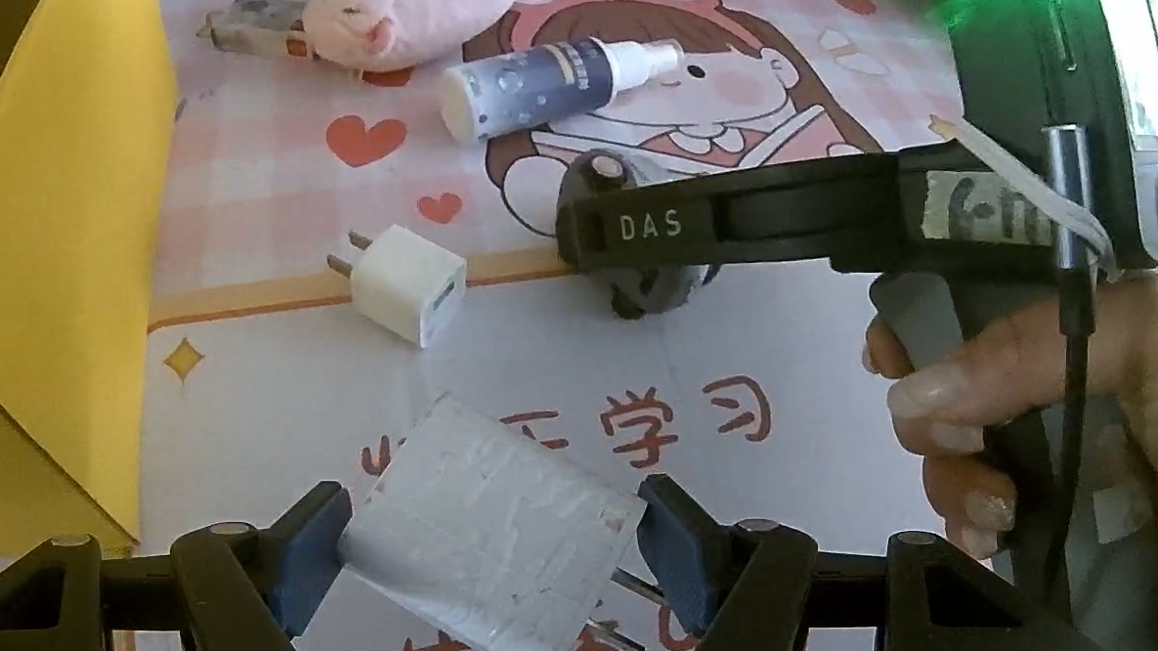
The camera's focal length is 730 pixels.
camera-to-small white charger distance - 23 centimeters
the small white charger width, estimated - 4 centimeters
